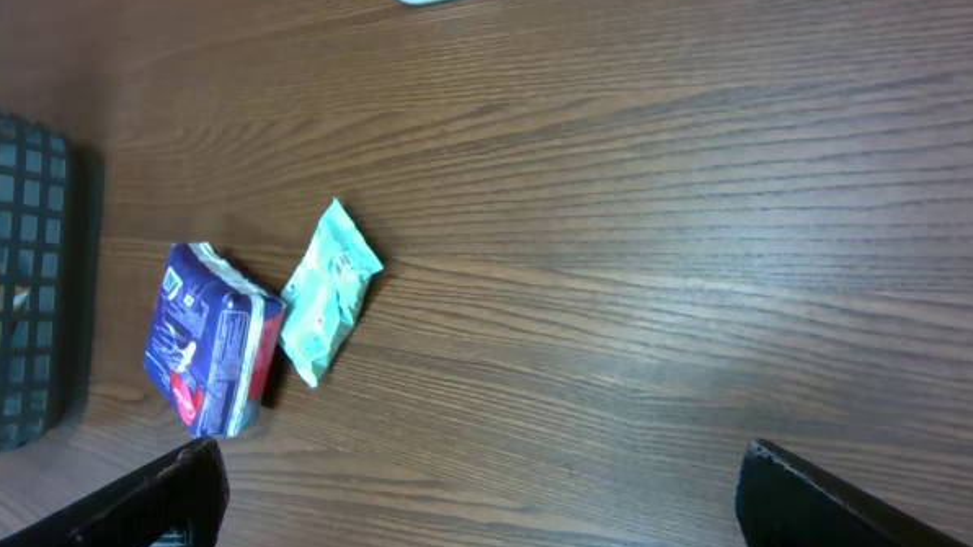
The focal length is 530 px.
Distance from the fingertips to the packet at 325,289: thirty-five centimetres.
